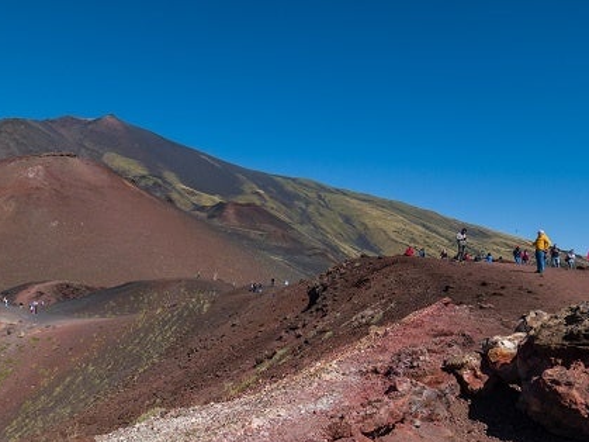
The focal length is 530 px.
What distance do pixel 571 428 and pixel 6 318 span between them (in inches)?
1611

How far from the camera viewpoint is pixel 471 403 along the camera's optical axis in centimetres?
845

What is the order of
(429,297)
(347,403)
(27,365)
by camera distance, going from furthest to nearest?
(27,365) → (429,297) → (347,403)

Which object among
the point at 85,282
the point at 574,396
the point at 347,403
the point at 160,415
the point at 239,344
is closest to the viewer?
the point at 574,396

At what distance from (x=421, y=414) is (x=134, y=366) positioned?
2097 centimetres

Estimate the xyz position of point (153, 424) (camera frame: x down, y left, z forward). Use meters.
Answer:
(3.93, 2.71, 9.66)

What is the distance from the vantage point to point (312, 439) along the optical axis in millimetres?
7394

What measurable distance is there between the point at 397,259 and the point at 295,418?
36.6ft

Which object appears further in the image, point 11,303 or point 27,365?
point 11,303

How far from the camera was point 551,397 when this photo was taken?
7.32 metres

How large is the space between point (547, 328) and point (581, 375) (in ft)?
2.73

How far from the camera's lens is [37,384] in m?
26.4

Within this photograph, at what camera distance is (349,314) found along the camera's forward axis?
15928 millimetres

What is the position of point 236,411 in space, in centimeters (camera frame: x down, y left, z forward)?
(353, 107, 932)

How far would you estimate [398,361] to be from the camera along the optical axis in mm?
9739

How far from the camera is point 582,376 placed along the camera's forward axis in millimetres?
7288

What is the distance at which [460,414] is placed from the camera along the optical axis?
820cm

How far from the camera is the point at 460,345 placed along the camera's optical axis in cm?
1017

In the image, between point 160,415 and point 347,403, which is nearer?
point 347,403

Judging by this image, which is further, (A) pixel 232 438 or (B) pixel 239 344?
(B) pixel 239 344

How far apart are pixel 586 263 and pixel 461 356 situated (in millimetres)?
18279

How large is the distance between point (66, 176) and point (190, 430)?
7914cm

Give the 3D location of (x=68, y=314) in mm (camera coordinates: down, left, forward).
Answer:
(7411, 17660, 39851)
